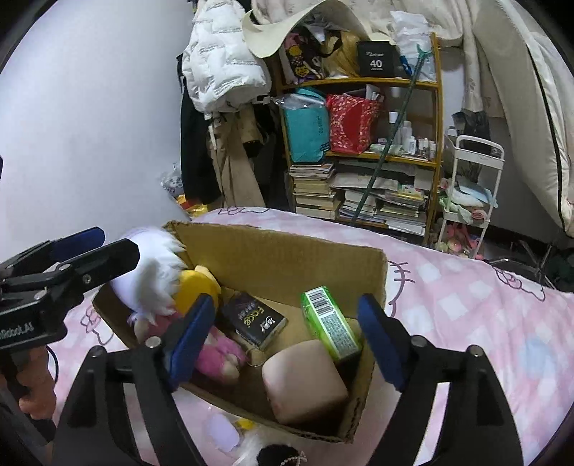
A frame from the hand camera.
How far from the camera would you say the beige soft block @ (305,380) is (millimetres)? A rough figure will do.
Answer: 120
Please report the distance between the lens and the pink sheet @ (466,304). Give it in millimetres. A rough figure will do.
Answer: 217
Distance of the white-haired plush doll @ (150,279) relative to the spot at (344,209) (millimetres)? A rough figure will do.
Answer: 975
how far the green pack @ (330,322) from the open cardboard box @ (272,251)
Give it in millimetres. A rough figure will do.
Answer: 87
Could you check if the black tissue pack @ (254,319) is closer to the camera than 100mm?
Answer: no
